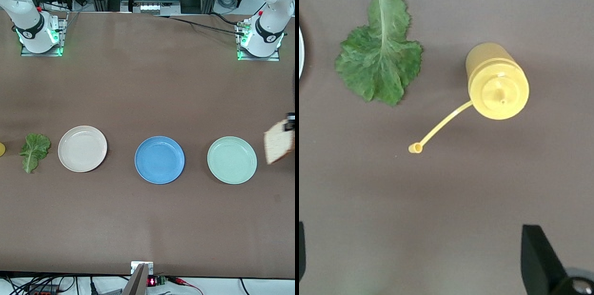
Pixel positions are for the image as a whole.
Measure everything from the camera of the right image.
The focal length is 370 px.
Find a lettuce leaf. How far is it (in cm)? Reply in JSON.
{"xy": [379, 55], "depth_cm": 52.3}
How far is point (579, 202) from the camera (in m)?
0.593
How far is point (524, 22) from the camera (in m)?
0.522
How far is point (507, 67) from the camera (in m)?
0.376
